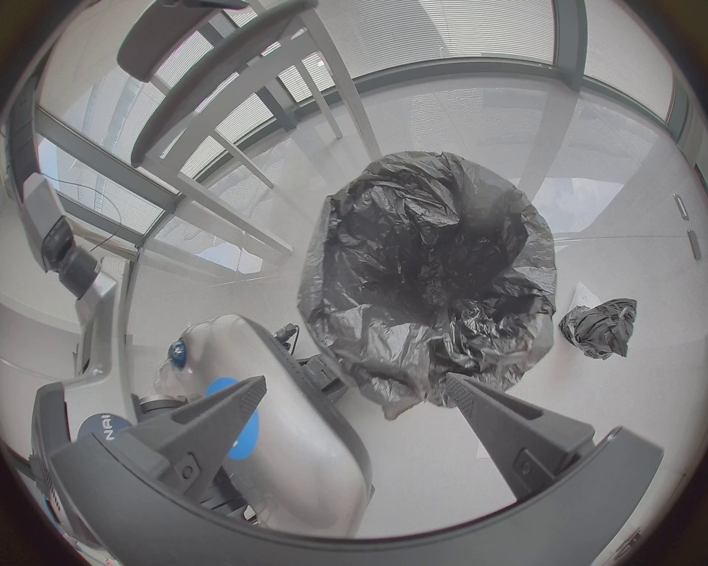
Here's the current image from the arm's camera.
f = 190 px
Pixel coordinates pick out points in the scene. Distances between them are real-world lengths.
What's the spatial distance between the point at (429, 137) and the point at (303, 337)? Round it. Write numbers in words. sixty-seven centimetres
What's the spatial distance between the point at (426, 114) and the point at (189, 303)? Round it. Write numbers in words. one hundred twenty-one centimetres
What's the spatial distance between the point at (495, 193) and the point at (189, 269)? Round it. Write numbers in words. one hundred fourteen centimetres
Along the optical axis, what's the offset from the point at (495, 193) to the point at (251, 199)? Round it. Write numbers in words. fifty-six centimetres
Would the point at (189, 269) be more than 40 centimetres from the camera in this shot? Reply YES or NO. YES
